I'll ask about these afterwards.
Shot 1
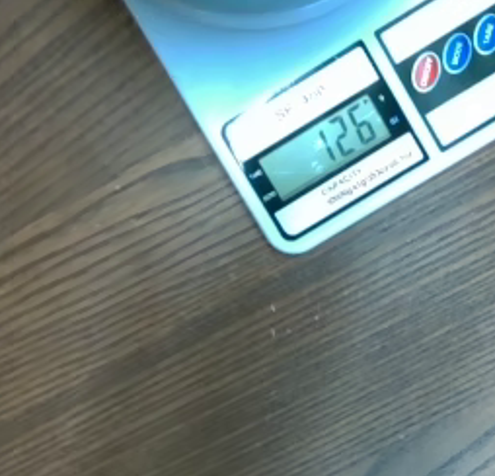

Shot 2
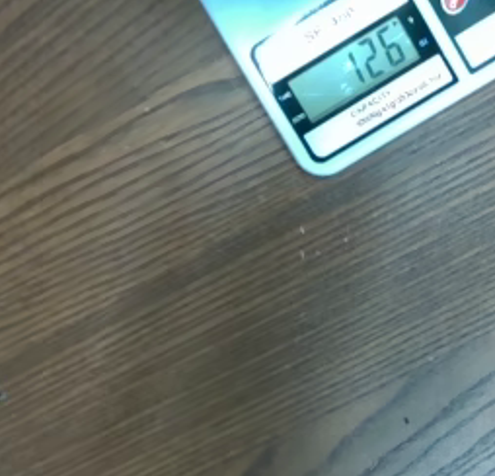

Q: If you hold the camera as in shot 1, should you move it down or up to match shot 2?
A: down
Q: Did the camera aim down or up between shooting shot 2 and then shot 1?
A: up
